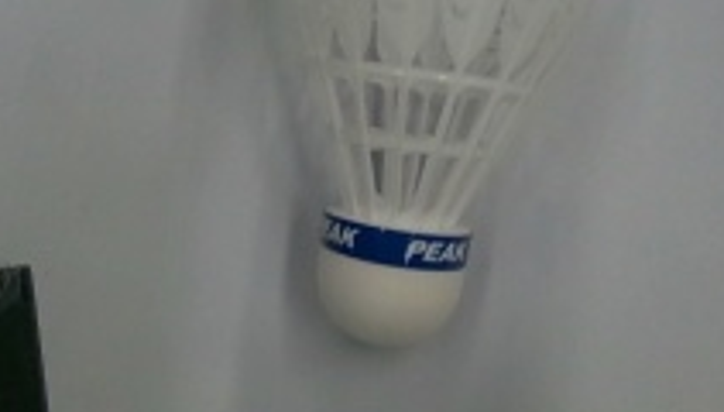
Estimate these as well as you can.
> So how far is the point at (x=663, y=324) from the point at (x=334, y=128), in cm?
7.7 cm
> Which of the two, the point at (x=663, y=324) or the point at (x=334, y=128), is further from the camera?
the point at (x=663, y=324)
> From the camera, how far is the point at (x=499, y=104), in cm?
12.0 cm
> Using depth, how far is the point at (x=722, y=314) from the point at (x=567, y=372), in cm?
3.3 cm
> Next, the distance between the point at (x=499, y=104) and the point at (x=32, y=348). I need it in cm.
7.7 cm
> Which of the point at (x=32, y=348) or the point at (x=605, y=403) is the shorter distance from the camera?
the point at (x=32, y=348)
> Range to the point at (x=722, y=314), in cm?
14.8 cm
